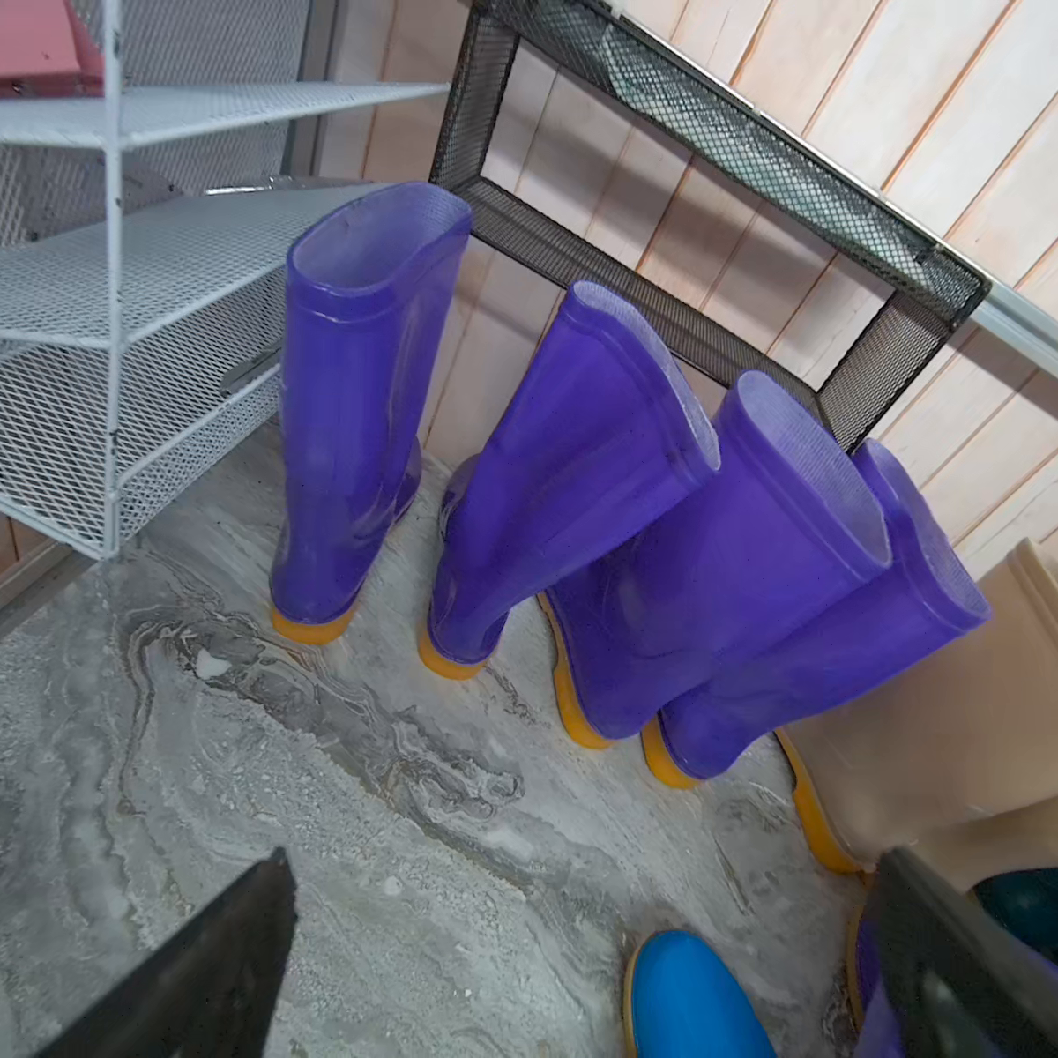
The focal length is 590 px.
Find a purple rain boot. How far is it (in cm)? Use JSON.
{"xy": [371, 266], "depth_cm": 26.3}
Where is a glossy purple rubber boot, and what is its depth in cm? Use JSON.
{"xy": [924, 604], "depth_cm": 32.0}
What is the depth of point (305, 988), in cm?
30.7
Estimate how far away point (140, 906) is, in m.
0.299
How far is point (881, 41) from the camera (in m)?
0.408
